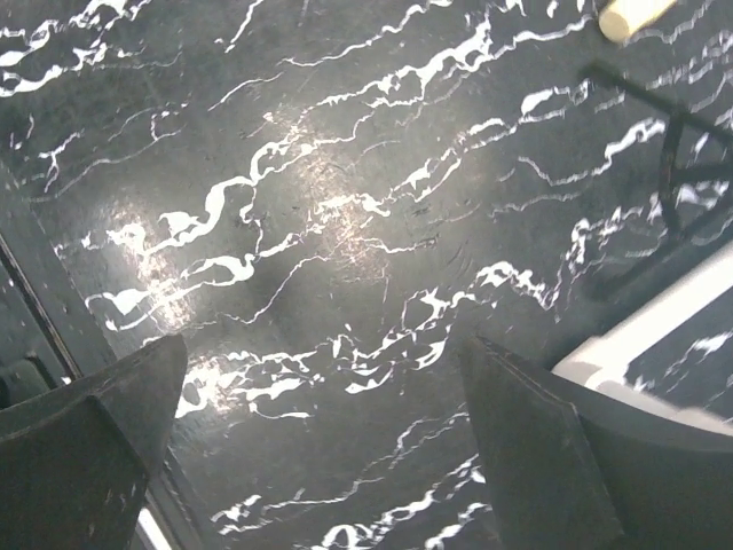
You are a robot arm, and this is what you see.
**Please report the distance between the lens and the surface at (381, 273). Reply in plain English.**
The surface at (381, 273) sits about 35.2 centimetres away.

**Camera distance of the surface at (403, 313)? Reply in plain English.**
Looks like 35.8 centimetres.

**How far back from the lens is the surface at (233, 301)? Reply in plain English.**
It's roughly 33.1 centimetres from the lens.

